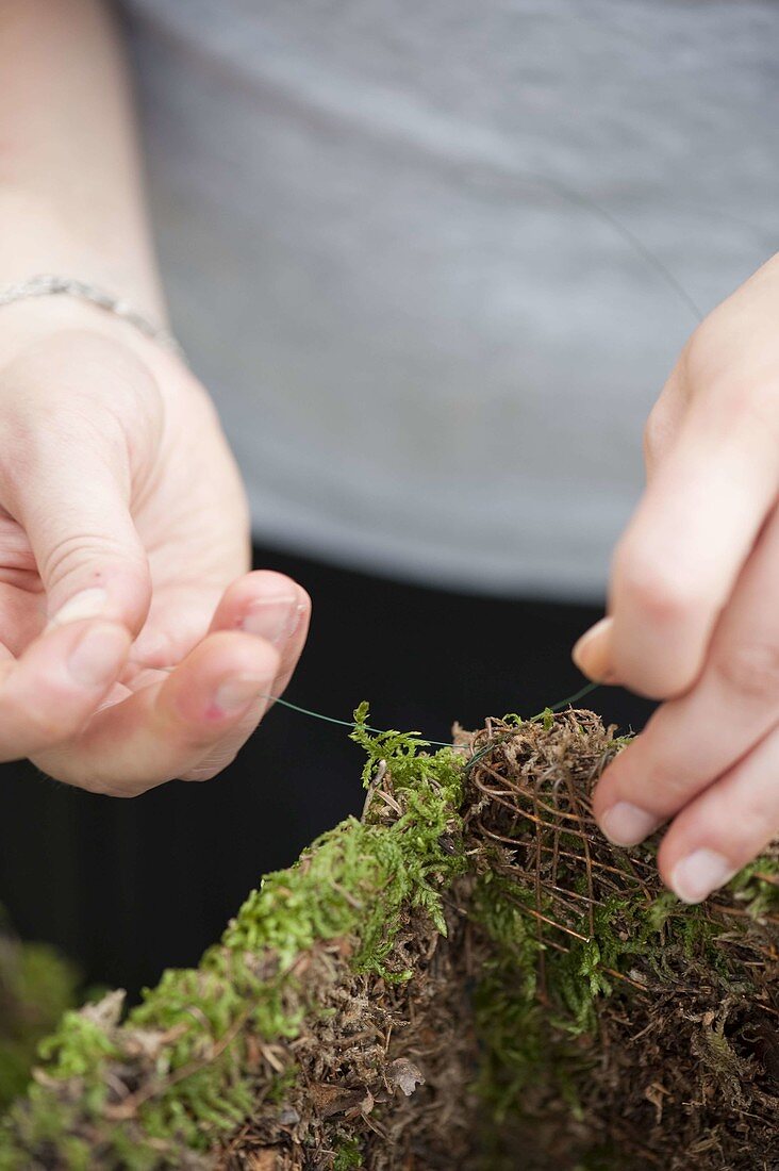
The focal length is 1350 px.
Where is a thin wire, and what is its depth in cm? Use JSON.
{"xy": [420, 737], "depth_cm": 30.1}
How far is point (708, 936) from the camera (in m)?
0.279
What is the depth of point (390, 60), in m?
0.387
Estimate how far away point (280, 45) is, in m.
0.384
